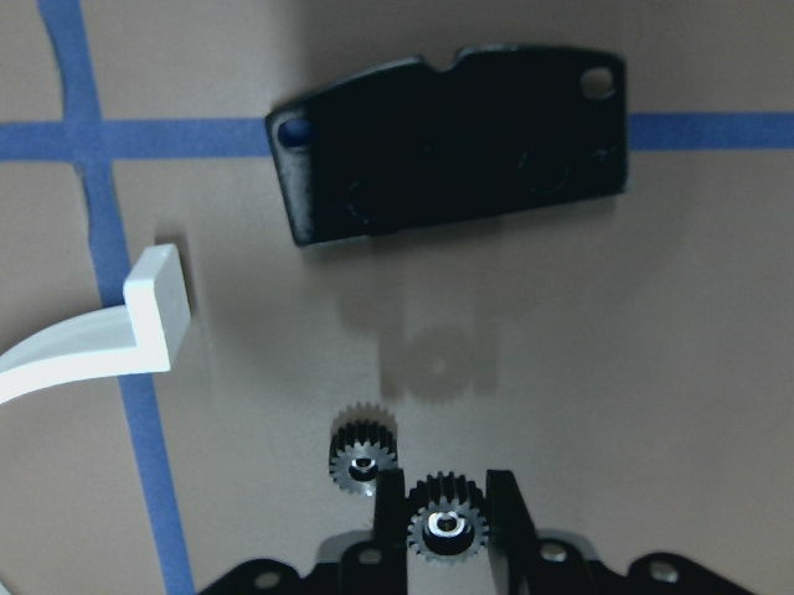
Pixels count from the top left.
(1) What gripper opening do I need for the small dark gear at (448,529), in mm?
Solution: 17
